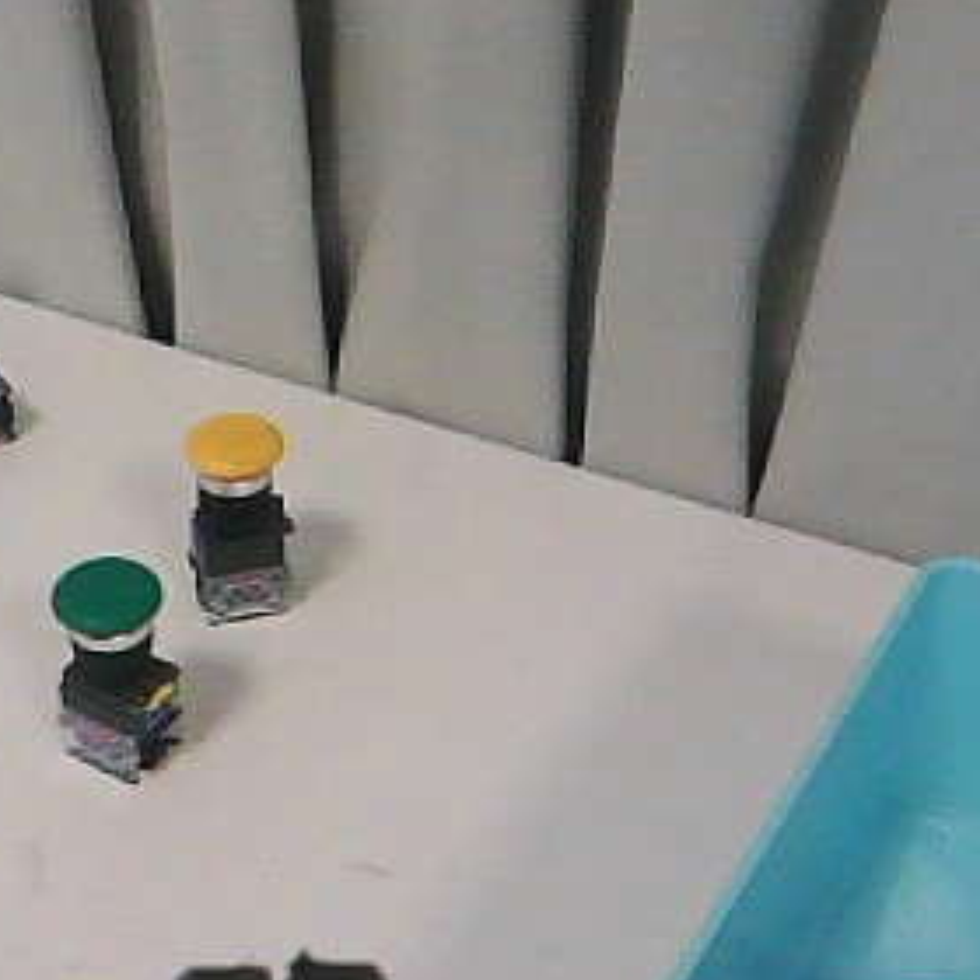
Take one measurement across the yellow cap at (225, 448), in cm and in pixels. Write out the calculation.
True size ≈ 3.8 cm
Opposite edges: (187, 448), (285, 448)
Size in pixels = 285 − 187 = 98 px
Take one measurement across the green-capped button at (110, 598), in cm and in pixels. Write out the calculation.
True size ≈ 3.6 cm
Opposite edges: (54, 598), (159, 598)
Size in pixels = 159 − 54 = 105 px
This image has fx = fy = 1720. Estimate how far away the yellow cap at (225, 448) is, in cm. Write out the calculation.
Depth = focal length × true size / size in pixels = 1720 × 3.8 / 98 = 66.7 cm
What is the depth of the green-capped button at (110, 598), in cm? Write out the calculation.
Depth = focal length × true size / size in pixels = 1720 × 3.6 / 105 = 59.0 cm
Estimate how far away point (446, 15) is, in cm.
64.9
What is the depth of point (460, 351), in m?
0.76
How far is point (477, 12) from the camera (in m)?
0.64
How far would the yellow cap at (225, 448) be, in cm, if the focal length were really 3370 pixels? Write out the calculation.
Depth = focal length × true size / size in pixels = 3370 × 3.8 / 98 = 130.7 cm
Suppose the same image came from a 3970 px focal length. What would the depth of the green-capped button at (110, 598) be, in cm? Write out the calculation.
Depth = focal length × true size / size in pixels = 3970 × 3.6 / 105 = 136.1 cm
